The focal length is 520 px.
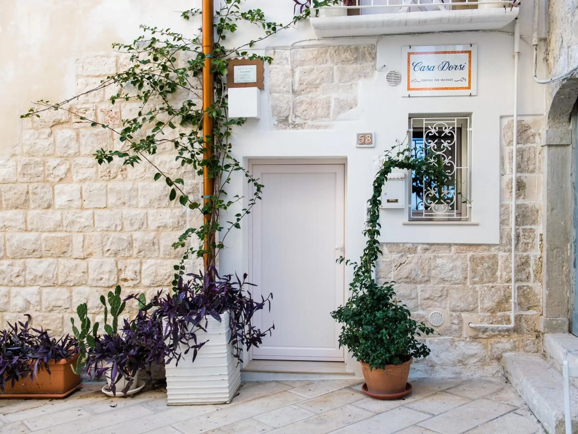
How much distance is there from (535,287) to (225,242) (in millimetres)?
2758

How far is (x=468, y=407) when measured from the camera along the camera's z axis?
393cm

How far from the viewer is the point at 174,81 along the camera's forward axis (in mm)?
4755

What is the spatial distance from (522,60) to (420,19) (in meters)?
0.99

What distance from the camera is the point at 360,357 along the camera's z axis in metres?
4.18

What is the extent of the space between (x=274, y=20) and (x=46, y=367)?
11.6ft

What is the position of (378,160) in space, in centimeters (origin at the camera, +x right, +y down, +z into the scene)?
(79, -50, 463)

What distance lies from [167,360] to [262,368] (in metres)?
1.10

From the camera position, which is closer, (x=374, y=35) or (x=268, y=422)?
(x=268, y=422)

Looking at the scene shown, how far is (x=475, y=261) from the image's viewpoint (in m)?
4.57

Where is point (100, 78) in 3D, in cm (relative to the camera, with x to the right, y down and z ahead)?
(-171, -125, 479)

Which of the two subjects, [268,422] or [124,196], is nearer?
[268,422]

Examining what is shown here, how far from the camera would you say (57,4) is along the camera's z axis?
4.82 m

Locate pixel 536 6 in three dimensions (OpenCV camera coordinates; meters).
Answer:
(2.09, -1.78, 4.41)

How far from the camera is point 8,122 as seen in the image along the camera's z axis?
4.88 m

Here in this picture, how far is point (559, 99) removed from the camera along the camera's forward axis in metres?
4.25

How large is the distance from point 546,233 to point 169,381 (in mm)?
3359

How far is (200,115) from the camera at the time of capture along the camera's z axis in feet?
15.3

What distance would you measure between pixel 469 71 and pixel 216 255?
2.76m

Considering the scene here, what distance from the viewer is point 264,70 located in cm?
475
